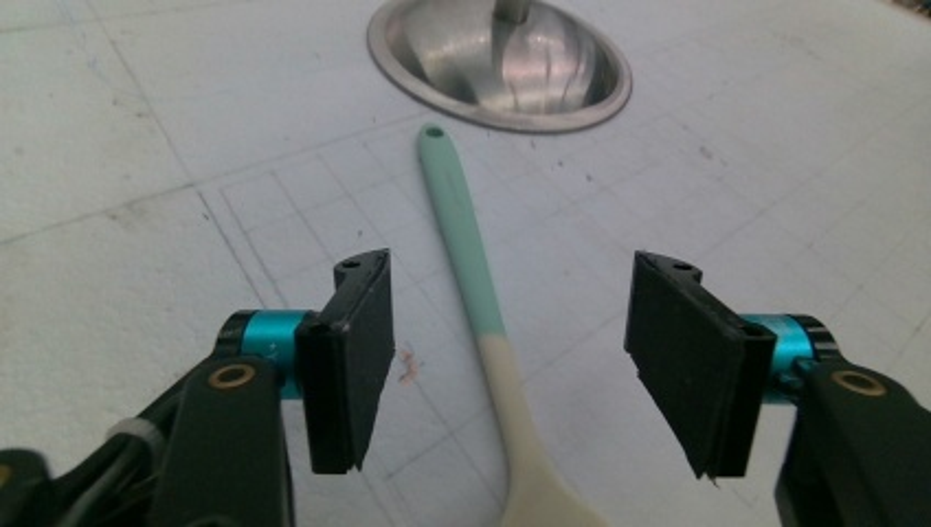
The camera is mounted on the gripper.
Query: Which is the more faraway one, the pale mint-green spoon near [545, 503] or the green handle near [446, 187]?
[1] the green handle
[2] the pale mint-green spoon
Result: 1
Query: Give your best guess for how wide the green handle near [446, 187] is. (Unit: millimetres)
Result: 14 mm
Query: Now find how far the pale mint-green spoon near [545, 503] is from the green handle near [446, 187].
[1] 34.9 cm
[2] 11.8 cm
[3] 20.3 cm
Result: 2
